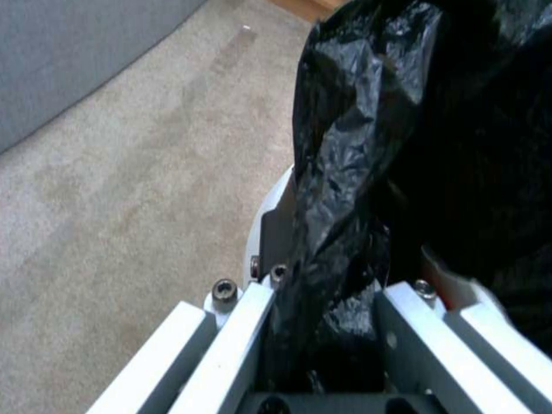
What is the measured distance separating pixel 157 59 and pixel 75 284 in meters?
0.44

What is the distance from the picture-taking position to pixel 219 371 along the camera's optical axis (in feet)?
0.22

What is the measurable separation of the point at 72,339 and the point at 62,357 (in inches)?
0.67

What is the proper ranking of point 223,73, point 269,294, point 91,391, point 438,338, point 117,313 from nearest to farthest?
point 438,338 → point 269,294 → point 91,391 → point 117,313 → point 223,73

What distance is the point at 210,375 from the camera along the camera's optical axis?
0.07 m

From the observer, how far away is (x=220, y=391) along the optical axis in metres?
0.06

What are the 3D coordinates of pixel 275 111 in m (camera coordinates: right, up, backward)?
(-0.002, 0.166, -0.666)

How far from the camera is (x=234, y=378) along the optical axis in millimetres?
65

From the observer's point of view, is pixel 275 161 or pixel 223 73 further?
pixel 223 73

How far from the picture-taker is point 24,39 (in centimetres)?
40.8

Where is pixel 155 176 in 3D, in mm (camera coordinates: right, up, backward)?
(-207, 40, -493)

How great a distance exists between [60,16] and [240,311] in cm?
54.8

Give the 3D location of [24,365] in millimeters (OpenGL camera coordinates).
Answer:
(-278, -132, -314)

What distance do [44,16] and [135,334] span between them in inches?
14.96

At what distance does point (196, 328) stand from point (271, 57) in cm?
78.4

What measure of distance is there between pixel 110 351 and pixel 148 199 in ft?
0.61

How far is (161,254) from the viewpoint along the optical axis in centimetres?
42.4

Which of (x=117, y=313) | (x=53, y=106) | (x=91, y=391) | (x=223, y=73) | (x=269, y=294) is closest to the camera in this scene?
(x=269, y=294)

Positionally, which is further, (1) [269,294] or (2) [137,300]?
(2) [137,300]

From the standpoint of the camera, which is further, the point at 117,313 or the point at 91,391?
the point at 117,313

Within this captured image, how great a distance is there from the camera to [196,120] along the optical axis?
0.59 m

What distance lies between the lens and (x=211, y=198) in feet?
1.64

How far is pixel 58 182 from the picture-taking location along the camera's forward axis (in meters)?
0.44
